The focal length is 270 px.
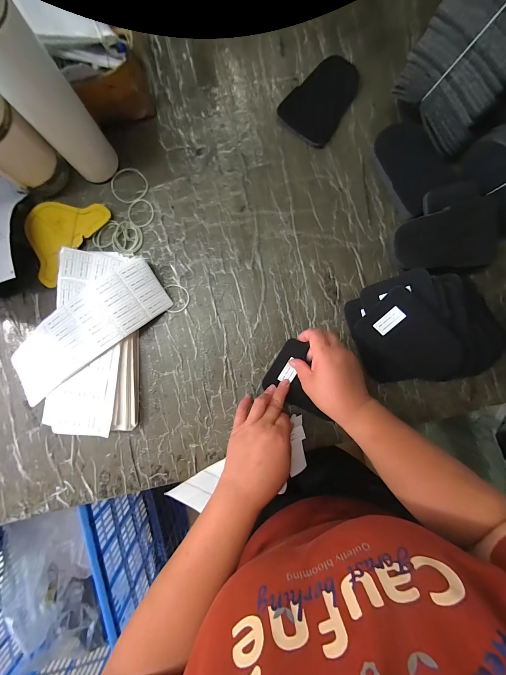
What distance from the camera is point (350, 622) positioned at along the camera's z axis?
0.186 meters

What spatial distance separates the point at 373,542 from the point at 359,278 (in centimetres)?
33.9

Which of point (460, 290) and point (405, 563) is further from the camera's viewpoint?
point (460, 290)

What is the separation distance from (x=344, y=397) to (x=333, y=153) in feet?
1.240

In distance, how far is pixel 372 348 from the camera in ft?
1.330

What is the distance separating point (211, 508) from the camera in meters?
0.310

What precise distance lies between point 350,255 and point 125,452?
467mm

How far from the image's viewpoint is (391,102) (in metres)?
0.421

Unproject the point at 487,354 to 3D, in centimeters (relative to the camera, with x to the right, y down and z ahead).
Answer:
(34.8, 2.6, 39.6)

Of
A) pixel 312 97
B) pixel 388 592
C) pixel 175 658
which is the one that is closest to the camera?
pixel 388 592

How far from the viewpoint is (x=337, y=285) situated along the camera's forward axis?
0.424m

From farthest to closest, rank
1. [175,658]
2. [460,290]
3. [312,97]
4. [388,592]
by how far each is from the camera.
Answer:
[312,97] > [460,290] > [175,658] > [388,592]

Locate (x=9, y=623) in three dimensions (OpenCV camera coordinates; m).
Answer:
(-0.633, 0.744, 0.695)

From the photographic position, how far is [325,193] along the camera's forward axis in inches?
16.67

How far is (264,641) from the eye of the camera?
0.619 feet

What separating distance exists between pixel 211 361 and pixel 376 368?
0.843ft

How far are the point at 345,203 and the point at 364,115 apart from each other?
0.142 m

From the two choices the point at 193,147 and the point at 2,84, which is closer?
the point at 2,84

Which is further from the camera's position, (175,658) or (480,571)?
(175,658)

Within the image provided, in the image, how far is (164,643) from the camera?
24.9 cm

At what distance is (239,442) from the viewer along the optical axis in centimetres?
34.0

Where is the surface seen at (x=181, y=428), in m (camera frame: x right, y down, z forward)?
(-0.111, 0.142, 0.415)

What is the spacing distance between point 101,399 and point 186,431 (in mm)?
132
